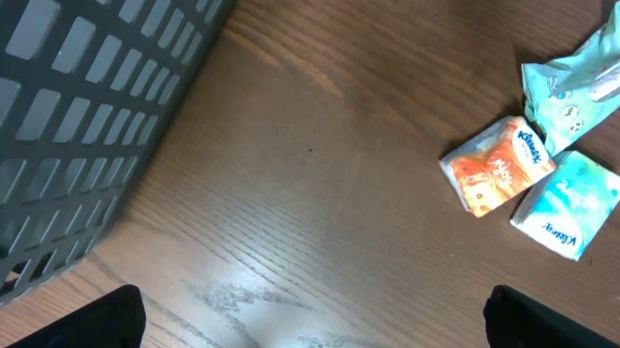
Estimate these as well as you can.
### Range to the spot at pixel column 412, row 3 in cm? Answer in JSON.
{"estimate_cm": 30.9}

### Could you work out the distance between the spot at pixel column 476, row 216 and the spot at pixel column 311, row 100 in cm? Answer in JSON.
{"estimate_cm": 17.7}

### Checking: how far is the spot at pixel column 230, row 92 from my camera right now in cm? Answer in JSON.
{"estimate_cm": 31.9}

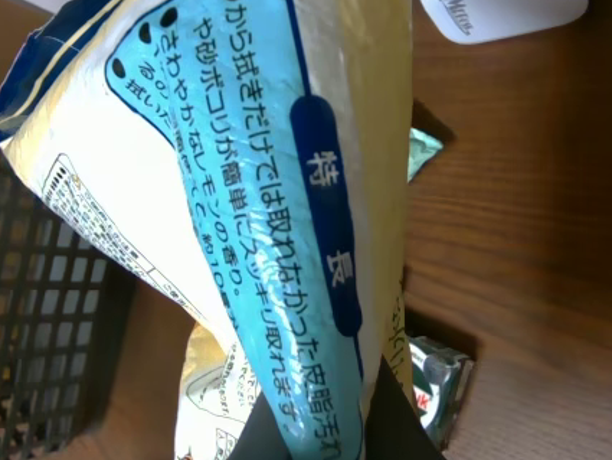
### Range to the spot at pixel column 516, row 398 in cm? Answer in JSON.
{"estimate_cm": 26.3}

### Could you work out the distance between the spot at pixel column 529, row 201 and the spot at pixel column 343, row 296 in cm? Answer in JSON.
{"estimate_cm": 24.8}

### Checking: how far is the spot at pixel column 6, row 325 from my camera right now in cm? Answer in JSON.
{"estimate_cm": 46.0}

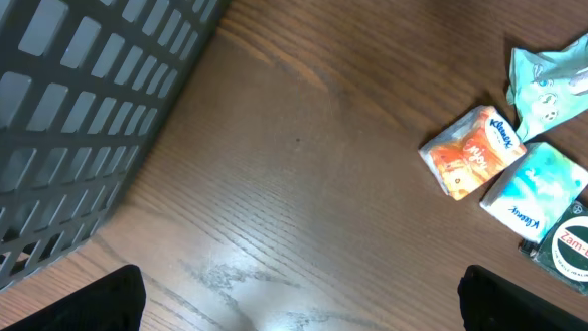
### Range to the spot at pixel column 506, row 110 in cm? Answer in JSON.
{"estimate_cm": 30.0}

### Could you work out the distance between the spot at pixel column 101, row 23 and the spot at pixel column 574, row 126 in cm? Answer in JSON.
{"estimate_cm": 38.1}

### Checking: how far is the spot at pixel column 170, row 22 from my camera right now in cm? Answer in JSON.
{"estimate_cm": 22.6}

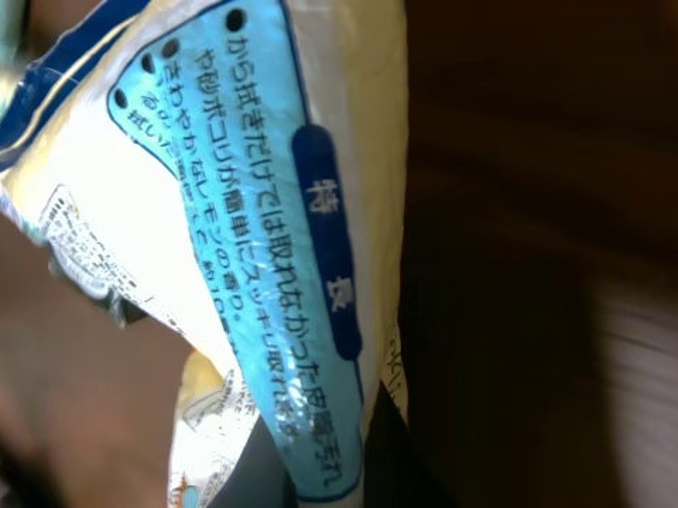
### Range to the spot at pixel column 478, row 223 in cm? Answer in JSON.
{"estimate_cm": 10.7}

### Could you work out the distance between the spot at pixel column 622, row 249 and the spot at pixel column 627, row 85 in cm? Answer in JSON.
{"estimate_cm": 3.0}

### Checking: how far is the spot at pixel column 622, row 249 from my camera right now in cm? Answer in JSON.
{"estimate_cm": 9.1}

